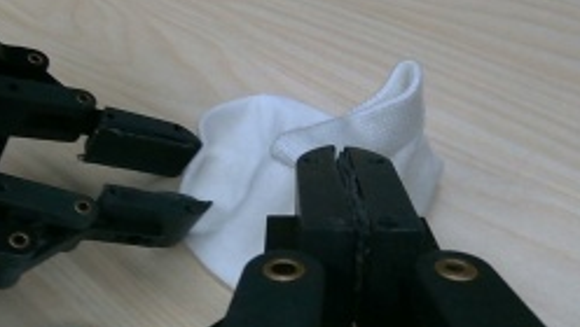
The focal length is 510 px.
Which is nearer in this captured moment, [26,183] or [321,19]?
[26,183]

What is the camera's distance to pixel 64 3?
28.4cm

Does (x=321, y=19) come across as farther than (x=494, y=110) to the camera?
Yes

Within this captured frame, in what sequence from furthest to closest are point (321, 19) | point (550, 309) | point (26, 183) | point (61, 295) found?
1. point (321, 19)
2. point (61, 295)
3. point (550, 309)
4. point (26, 183)

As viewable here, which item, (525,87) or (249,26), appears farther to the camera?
(249,26)

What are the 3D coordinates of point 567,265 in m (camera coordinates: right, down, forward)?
(0.098, 0.036, 0.180)

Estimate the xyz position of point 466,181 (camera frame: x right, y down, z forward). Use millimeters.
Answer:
(70, 7, 200)

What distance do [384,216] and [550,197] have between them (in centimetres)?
14.8

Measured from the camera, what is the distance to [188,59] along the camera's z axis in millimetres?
251

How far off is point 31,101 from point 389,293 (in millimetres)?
147

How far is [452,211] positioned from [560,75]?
85mm

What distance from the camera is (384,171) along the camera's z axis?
85mm

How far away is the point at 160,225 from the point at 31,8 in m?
0.18

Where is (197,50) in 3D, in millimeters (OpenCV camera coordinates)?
(-46, -57, 253)

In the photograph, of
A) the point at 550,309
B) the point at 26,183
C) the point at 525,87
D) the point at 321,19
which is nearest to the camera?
the point at 26,183

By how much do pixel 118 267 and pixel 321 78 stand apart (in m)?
0.12

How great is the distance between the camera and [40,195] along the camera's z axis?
0.15 metres

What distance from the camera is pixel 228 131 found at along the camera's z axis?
21.5cm

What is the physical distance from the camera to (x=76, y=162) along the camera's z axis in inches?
8.93

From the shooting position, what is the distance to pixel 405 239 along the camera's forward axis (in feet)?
0.23

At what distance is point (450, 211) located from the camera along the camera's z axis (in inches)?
7.66

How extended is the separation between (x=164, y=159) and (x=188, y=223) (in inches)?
1.30

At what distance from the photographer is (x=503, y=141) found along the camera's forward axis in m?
0.21
